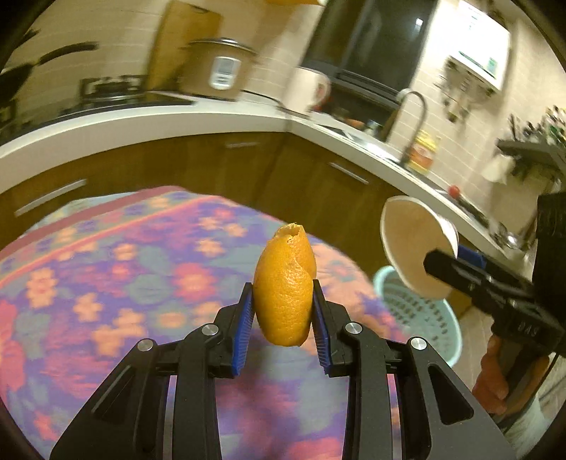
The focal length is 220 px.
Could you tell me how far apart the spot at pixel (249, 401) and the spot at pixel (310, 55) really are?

63.3 in

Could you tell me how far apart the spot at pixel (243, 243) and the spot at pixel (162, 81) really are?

30.6 in

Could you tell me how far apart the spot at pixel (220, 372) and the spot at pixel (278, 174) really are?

32.2 in

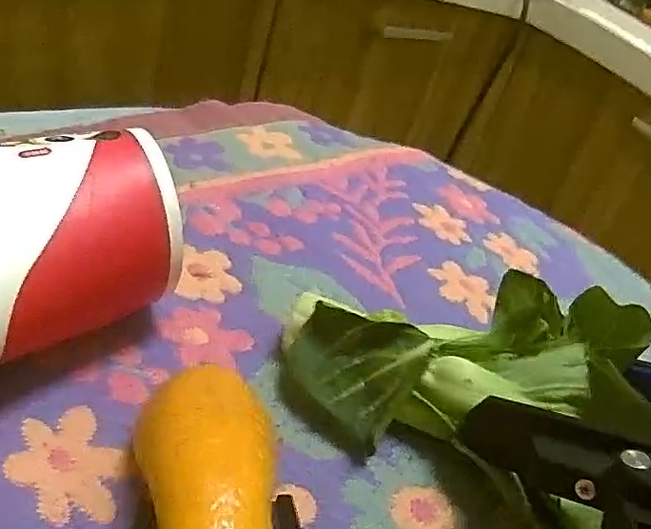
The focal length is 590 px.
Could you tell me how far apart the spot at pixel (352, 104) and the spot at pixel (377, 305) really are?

15.6 in

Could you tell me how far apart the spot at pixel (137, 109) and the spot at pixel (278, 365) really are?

6.5 in

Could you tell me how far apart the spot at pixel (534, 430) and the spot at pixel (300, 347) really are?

2.6 in

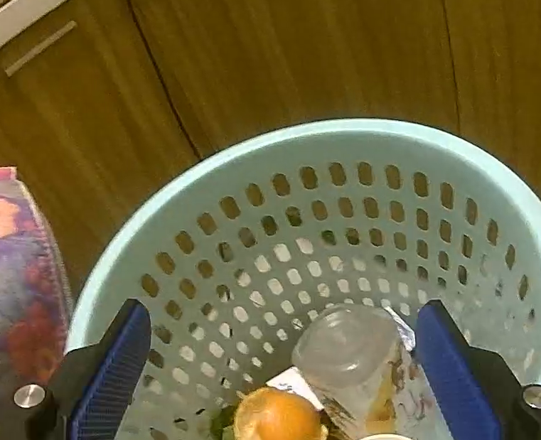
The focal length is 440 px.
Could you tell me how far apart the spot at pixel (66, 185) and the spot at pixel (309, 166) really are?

21.8 in

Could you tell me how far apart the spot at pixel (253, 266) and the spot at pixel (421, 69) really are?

13.6 in

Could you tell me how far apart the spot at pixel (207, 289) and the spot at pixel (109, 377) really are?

9.4 in

